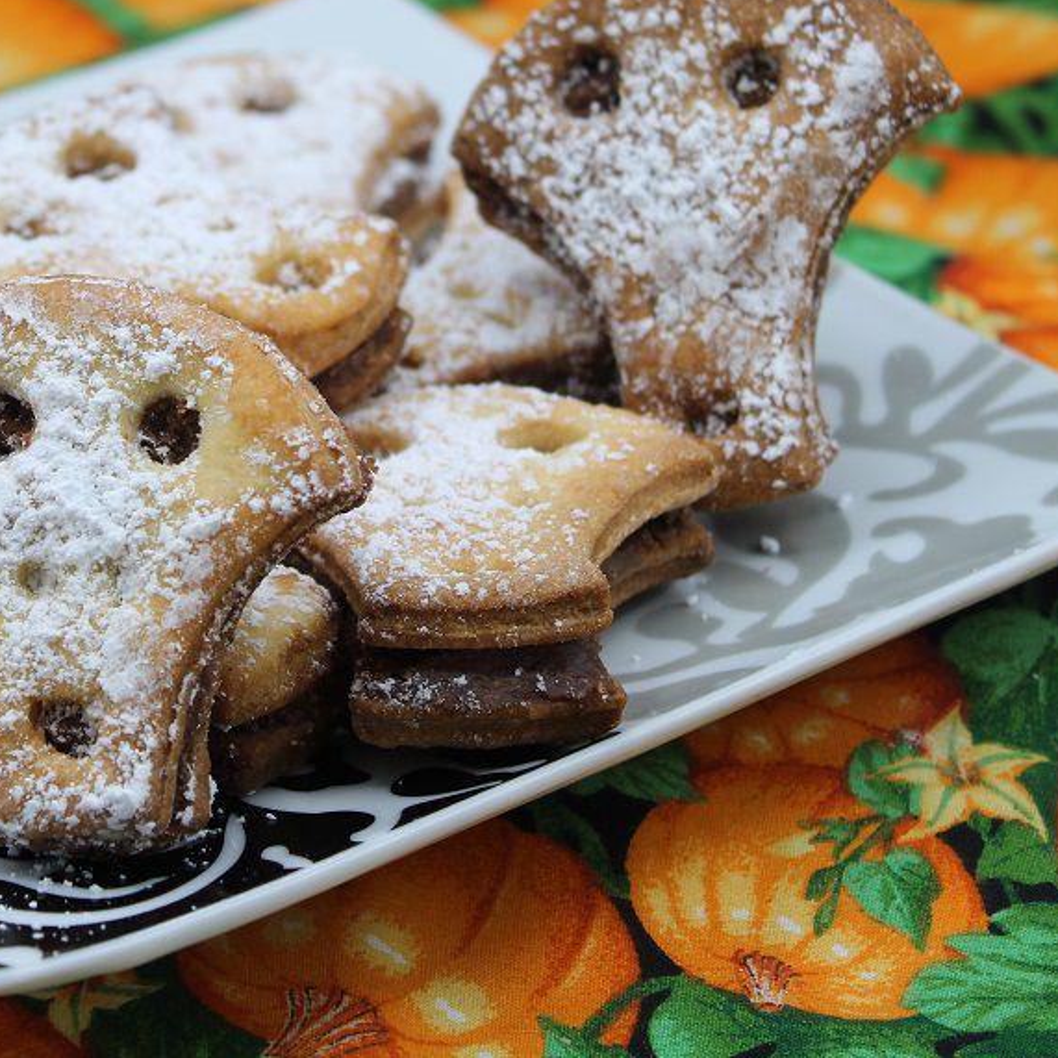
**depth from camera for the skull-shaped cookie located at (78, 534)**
40.8 centimetres.

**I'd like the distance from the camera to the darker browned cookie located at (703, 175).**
46.6 centimetres.

